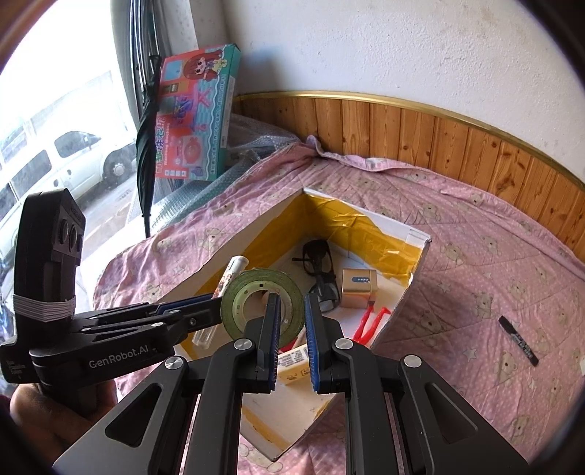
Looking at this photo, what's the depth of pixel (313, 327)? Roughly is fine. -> 0.09 metres.
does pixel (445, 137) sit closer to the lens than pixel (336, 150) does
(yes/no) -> Yes.
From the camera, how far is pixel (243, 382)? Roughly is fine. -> 0.06 metres.
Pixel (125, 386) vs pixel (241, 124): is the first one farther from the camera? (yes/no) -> No.
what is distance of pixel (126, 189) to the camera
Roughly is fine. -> 2.79 metres.
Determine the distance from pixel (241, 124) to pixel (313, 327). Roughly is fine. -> 0.74 metres.
